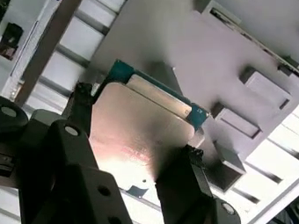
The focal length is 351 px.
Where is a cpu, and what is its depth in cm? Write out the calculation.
Location: (138, 138)
Edges: (92, 106), (175, 156)
Apparent size = sqrt((175 - 92)**2 + (156 - 106)**2) = 97 px
True size ~ 4.1 cm
Distance from the camera = focal length * true size / apparent size = 351 * 4.1 / 97 = 14.8 cm
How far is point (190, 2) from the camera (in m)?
0.33
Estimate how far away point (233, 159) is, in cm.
39.4
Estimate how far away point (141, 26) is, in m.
0.34
